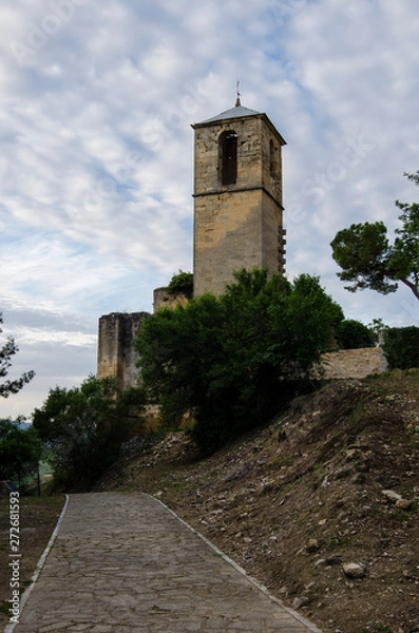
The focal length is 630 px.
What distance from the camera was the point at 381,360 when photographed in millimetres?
22156

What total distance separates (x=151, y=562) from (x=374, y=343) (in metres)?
28.7

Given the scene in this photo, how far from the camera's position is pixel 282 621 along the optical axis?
18.1 feet

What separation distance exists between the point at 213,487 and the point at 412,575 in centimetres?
771

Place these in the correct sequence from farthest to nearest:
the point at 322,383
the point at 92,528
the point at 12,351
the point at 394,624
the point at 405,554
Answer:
1. the point at 322,383
2. the point at 12,351
3. the point at 92,528
4. the point at 405,554
5. the point at 394,624

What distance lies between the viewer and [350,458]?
9.19 metres

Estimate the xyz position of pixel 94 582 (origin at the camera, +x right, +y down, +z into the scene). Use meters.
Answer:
(-1.25, 2.90, 6.81)

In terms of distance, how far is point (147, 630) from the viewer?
5.23m

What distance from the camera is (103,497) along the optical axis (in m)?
15.6

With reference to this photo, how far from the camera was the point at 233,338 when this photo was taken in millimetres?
17625

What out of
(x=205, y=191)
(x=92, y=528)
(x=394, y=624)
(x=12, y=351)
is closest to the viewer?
(x=394, y=624)

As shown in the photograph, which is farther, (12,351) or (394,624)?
(12,351)

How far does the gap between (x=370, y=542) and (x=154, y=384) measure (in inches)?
504

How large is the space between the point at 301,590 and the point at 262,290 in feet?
43.4

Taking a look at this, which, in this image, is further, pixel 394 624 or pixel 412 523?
pixel 412 523

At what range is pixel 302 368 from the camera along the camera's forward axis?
54.4ft

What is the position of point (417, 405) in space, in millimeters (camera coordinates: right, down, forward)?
(3822, 1639, 11492)

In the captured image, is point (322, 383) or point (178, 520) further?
point (322, 383)

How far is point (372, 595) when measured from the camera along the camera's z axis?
5.77m

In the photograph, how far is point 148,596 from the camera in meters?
6.28

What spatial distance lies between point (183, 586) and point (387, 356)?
16.1 m

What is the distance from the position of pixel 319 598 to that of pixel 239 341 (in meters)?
11.5

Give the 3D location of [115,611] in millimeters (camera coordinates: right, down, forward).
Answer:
(-867, 2722, 5770)
